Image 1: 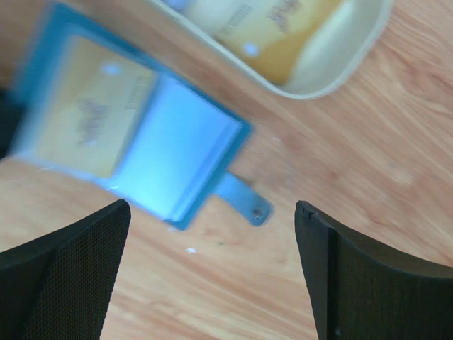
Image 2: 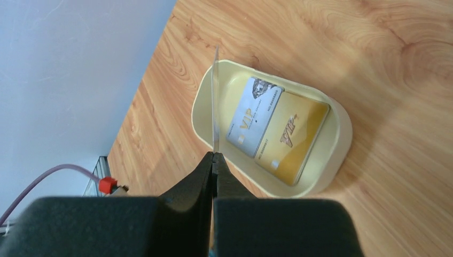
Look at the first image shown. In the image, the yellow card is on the left.
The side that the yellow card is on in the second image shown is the right.
